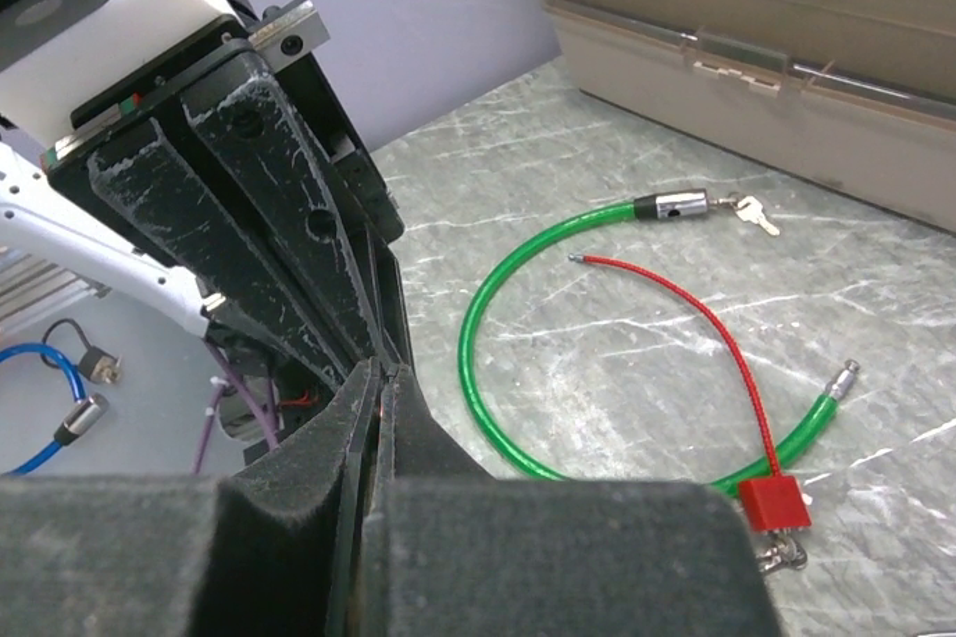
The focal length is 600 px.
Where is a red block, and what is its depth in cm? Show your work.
Position in the image: (771, 494)
Edges: (771, 478), (776, 529)
Size in pixels = √((776 − 771)² + (529 − 478)²) = 51 px
Real size ≈ 3.0 cm
Distance = focal length × real size ÷ size in pixels = 600 × 3.0 ÷ 51 = 35.3 cm
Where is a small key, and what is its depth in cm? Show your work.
Position in the image: (746, 209)
Edges: (740, 201), (774, 235)
Size in pixels = √((774 − 740)² + (235 − 201)²) = 48 px
Real size ≈ 4.0 cm
Distance = focal length × real size ÷ size in pixels = 600 × 4.0 ÷ 48 = 50.0 cm
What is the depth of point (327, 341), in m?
0.173
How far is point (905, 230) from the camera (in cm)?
44.9
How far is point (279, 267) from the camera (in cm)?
16.7
